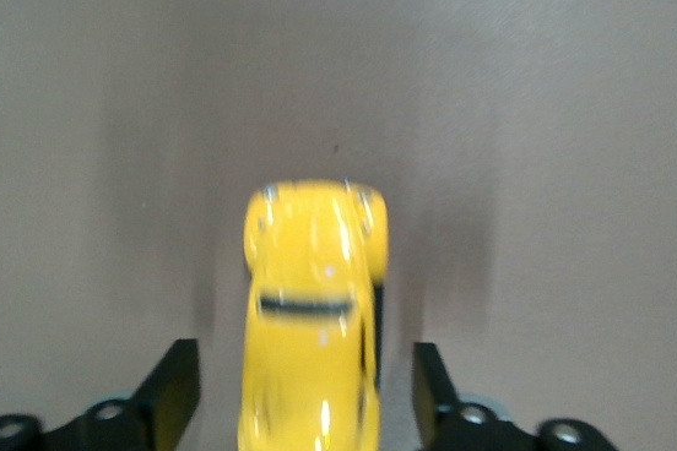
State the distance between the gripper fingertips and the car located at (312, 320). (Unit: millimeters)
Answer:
40
